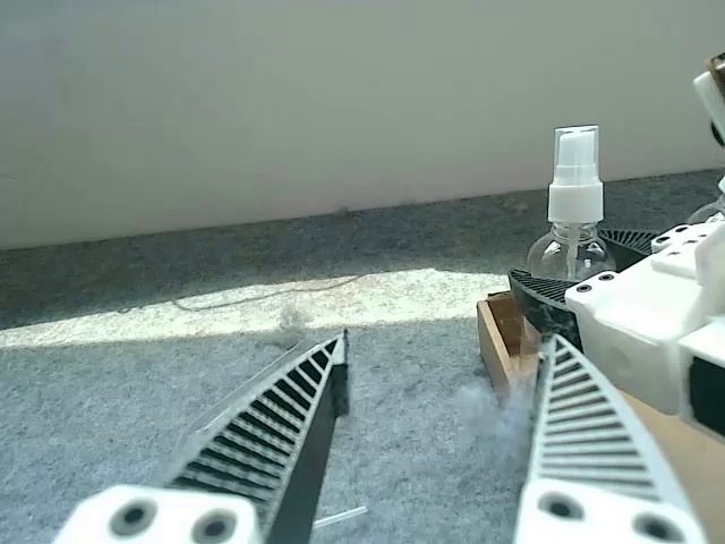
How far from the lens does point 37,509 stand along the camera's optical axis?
26.9 cm

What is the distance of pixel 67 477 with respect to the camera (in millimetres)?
283

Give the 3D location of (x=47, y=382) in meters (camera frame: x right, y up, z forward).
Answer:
(-0.213, -0.074, 0.346)

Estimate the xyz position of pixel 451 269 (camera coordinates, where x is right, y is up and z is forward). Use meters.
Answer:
(0.069, 0.002, 0.395)

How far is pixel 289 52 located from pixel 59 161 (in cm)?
23.1

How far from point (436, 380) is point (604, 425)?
0.717ft

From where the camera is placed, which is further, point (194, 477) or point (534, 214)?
point (534, 214)

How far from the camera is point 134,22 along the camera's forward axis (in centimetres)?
39.3

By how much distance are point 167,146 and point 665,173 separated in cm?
45.2

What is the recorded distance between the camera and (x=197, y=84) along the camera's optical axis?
1.384 ft

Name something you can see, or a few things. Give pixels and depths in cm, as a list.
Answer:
- capped bottle [572,232]: 22.9 cm

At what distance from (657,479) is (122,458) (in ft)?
0.94

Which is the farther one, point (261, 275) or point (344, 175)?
point (344, 175)

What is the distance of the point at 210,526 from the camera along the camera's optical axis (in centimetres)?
7.4

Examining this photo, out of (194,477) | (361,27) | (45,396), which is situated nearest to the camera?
(194,477)

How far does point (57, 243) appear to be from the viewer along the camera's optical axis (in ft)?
1.66

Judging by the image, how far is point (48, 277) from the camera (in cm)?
45.5

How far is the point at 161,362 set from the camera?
1.146ft
